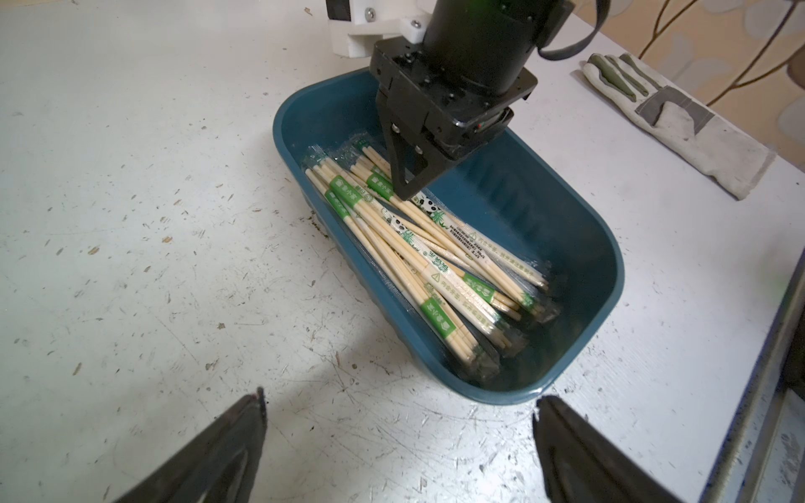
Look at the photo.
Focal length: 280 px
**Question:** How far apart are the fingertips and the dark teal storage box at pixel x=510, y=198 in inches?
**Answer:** ~8.4 inches

